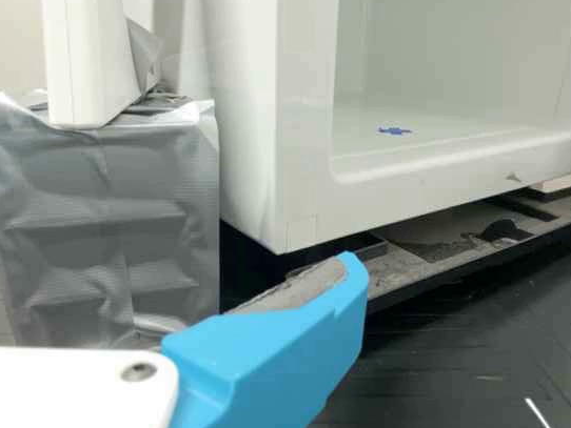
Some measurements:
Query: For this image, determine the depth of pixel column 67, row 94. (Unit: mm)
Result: 172 mm
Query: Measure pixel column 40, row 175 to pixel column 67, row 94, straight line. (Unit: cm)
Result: 3.4 cm
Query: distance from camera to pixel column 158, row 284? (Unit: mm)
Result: 209 mm
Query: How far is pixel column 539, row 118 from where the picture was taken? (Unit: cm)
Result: 38.5 cm
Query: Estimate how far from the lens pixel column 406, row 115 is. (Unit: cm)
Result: 42.0 cm
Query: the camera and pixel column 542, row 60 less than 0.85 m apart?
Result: yep
